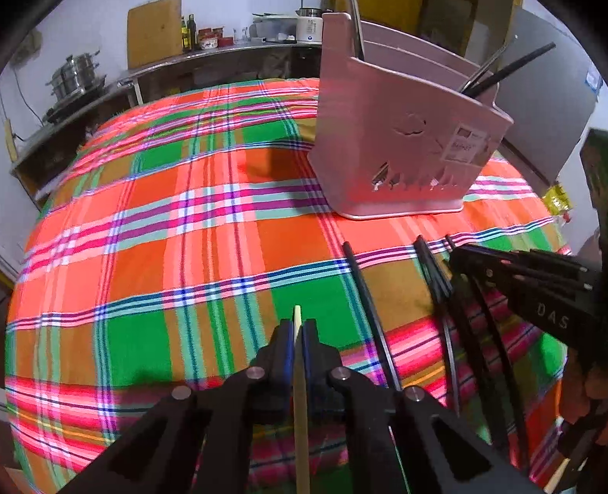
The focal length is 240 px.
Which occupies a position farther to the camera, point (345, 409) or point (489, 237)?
point (489, 237)

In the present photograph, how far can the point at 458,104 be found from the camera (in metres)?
0.104

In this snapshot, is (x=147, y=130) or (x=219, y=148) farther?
(x=147, y=130)

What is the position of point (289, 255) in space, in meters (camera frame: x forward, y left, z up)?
(0.149, 0.009, -0.005)

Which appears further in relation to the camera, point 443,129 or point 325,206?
point 325,206

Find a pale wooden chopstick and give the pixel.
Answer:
(301, 412)

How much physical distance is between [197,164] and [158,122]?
6.09 inches

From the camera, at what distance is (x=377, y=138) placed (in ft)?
0.413

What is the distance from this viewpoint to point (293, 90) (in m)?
0.366

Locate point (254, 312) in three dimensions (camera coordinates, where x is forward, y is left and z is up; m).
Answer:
(0.126, 0.027, -0.036)

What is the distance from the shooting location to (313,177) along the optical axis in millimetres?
198

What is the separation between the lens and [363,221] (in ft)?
0.570

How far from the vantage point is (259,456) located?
81mm

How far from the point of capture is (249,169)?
0.192 meters

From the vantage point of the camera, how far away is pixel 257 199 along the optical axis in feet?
0.571

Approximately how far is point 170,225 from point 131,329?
0.078 meters

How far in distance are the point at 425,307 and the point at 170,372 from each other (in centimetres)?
15.8

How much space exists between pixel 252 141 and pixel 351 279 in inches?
6.45
